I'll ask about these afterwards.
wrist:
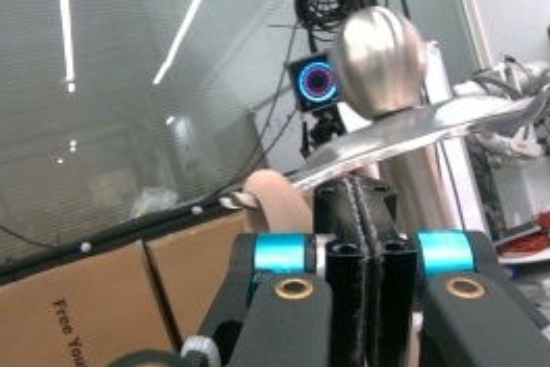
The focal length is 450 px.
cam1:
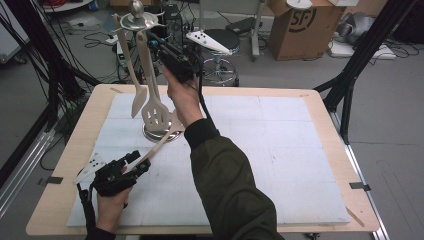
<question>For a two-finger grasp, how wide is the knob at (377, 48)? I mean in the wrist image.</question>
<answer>2.9 centimetres</answer>
